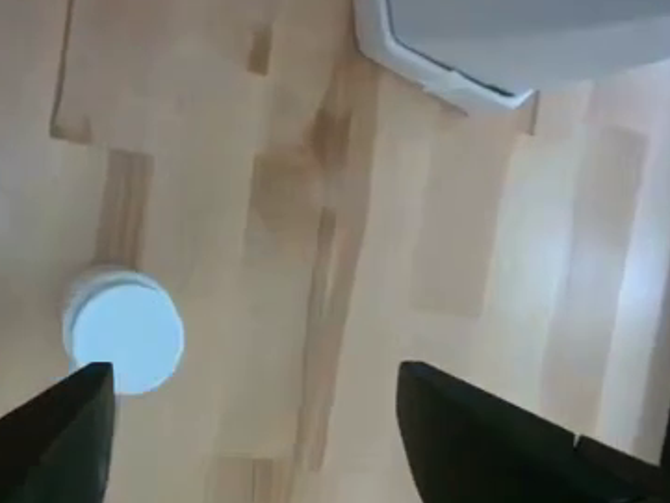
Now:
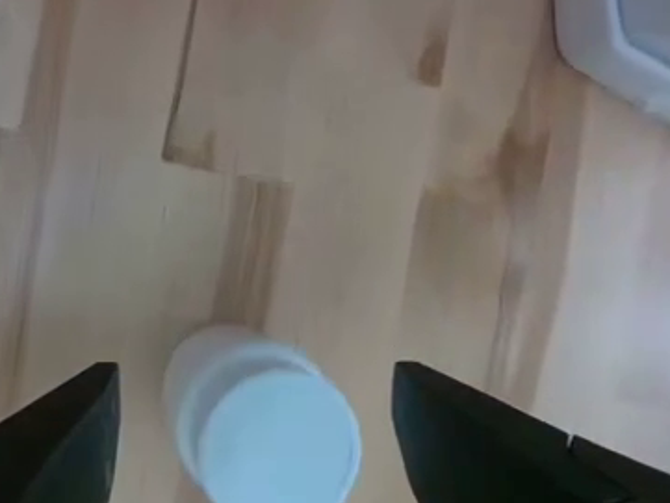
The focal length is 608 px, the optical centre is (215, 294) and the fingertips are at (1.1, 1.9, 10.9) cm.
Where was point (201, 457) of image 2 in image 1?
[74, 347]
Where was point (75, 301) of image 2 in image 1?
out of view
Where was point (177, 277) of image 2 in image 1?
[66, 227]
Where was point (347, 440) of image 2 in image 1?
[175, 332]
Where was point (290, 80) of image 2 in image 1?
[149, 72]
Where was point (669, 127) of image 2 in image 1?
[444, 103]
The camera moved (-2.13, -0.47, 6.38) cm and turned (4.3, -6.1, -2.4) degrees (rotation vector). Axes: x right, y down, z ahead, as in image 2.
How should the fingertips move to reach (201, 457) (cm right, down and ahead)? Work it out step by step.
Same point in image 1: (74, 347)
Lens distortion: small
Corrected for the turn = (74, 347) rotated by (-4.3, 6.1, 2.4) degrees = (137, 387)
Disparity in y = 387 − 457 = -70 px
Pixels from centre = 387 − 294 = 93 px
Depth = (focal length × move down − pixels from centre × move ahead) ÷ disparity = (608 × (-0.47) − 93 × 6.38) ÷ (-70) = (-285.76 − 593.34) ÷ (-70) = -879.1 ÷ (-70) = 12.6 cm
Right of the camera = (x − centre x) × depth ÷ focal length = (201 − 215) × 12.6 ÷ 608 = -0.3 cm
Down from the camera = (y − centre y) × depth ÷ focal length = (457 − 294) × 12.6 ÷ 608 = 3.4 cm
From the fingertips = (right, down, depth) − fingertips = (-0.3, 3.4, 12.6) − (1.1, 1.9, 10.9) = (-1.4, 1.5, 1.7) cm
Between the fingers? no
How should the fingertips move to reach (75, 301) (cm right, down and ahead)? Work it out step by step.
Same point in image 1: out of view, so can't triangulate
Depth ≈ 18.8 cm
Right of the camera = (x − centre x) × depth ÷ focal length = (75 − 215) × 18.8 ÷ 608 = -4.3 cm
Down from the camera = (y − centre y) × depth ÷ focal length = (301 − 294) × 18.8 ÷ 608 = 0.2 cm
From the fingertips = (right, down, depth) − fingertips = (-4.3, 0.2, 18.8) − (1.1, 1.9, 10.9) = (-5.4, -1.7, 7.9) cm
Between the fingers? no
